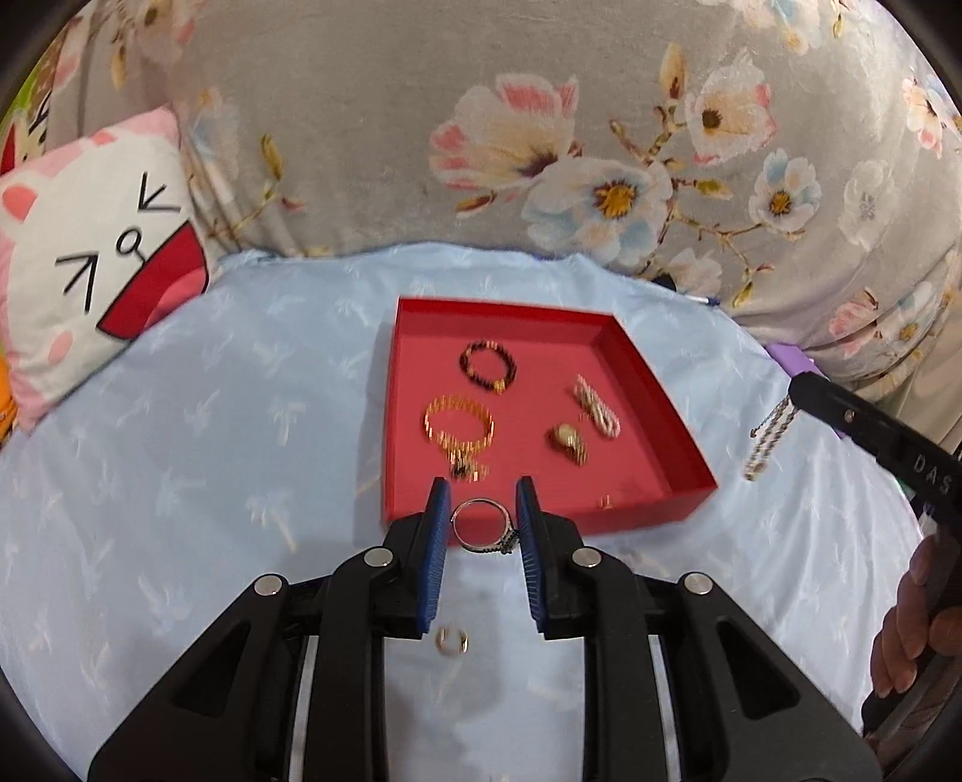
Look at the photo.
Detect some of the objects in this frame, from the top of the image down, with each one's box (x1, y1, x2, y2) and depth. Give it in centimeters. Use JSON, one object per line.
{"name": "red tray", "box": [384, 298, 717, 535], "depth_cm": 30.2}
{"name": "white cord bundle", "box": [574, 375, 620, 439], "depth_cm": 33.4}
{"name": "gold bracelet", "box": [423, 395, 494, 481], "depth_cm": 28.5}
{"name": "gold brooch", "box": [548, 423, 588, 466], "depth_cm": 30.1}

